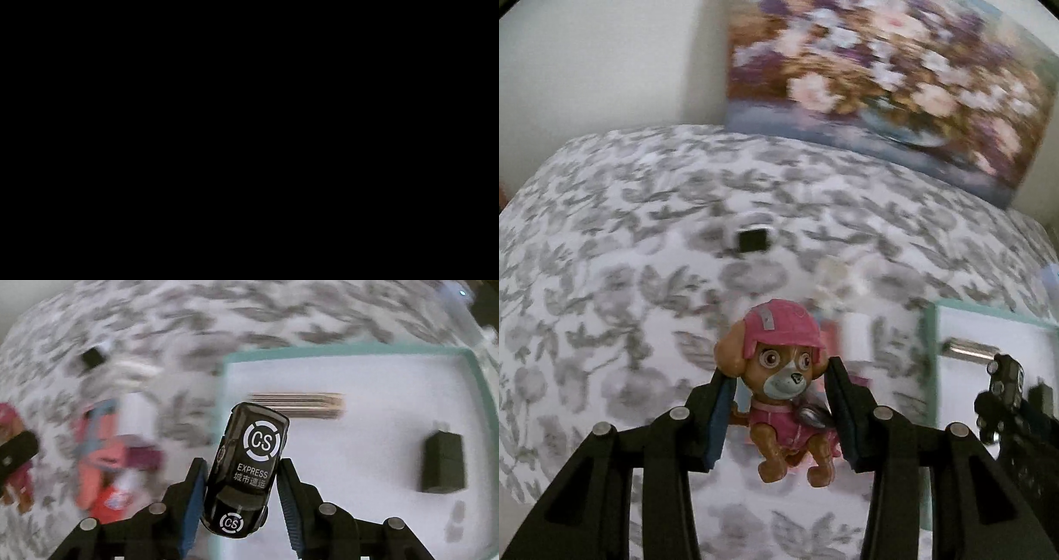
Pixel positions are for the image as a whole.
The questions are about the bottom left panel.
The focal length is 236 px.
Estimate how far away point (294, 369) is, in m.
0.224
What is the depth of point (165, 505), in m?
0.077
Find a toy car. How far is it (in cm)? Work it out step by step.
Pixel: (247, 471)
Edges: (213, 463), (274, 478)
Span in pixels = sqrt((274 - 213)**2 + (478 - 463)**2) = 63 px
Physical span ~ 2.9 cm
Distance = focal length * physical span / span in pixels = 236 * 2.9 / 63 = 10.9 cm
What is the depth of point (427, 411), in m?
0.181
